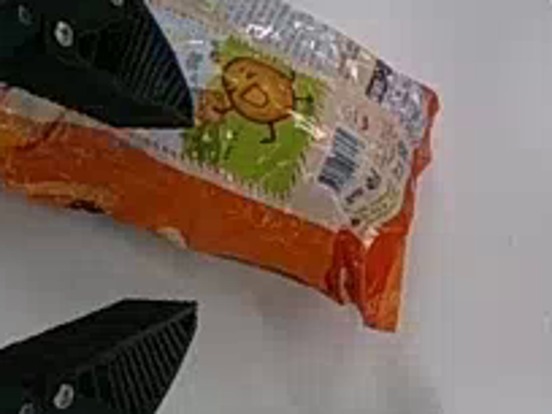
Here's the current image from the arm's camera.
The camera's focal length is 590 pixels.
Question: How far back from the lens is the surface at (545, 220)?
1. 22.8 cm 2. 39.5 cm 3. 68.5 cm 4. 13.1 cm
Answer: 2. 39.5 cm

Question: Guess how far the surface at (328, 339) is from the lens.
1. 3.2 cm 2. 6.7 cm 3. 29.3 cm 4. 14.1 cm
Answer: 3. 29.3 cm

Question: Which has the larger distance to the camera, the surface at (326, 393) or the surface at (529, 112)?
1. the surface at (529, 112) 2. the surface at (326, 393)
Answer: 1. the surface at (529, 112)

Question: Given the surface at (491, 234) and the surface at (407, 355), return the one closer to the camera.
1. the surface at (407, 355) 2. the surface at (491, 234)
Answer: 1. the surface at (407, 355)

